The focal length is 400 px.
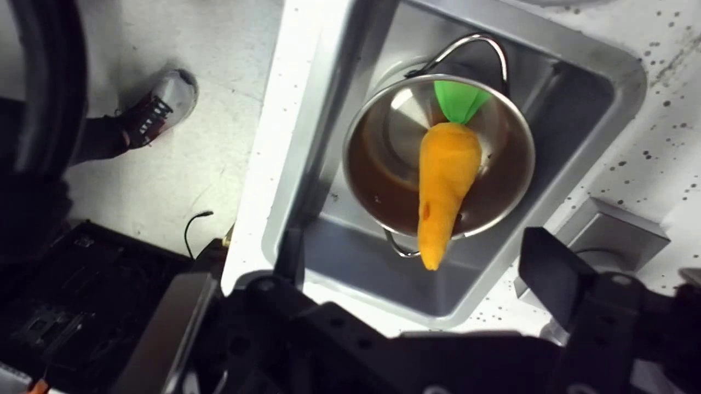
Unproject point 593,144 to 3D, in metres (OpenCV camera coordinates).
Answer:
(0.144, -0.032, 0.239)

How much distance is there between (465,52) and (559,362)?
0.228 meters

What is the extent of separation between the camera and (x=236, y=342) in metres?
0.113

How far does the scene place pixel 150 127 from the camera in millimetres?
913

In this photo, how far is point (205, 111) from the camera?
95.4cm

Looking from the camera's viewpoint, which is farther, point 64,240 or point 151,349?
point 64,240

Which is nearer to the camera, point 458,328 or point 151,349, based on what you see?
point 151,349

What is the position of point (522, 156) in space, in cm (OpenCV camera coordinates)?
(11.1, -2.8, 26.1)

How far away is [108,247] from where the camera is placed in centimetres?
120.6

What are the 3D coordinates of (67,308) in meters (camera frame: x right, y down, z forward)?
(-0.719, 0.280, 1.019)

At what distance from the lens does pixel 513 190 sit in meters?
0.273

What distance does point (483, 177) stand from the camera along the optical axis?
32.2 centimetres

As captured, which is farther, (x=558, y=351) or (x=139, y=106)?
(x=139, y=106)

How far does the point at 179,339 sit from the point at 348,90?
10.37 inches

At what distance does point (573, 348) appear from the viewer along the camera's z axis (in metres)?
0.080

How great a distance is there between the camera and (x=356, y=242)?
39.6 centimetres

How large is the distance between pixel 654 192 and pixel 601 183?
33 millimetres

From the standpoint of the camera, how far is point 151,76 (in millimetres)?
939

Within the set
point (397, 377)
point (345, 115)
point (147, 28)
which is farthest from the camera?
point (147, 28)

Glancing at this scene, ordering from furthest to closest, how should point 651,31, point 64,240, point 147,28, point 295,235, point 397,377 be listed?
1. point 64,240
2. point 147,28
3. point 651,31
4. point 295,235
5. point 397,377

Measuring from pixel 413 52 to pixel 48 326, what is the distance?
1.105m

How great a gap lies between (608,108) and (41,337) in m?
1.189

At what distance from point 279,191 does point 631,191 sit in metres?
0.245
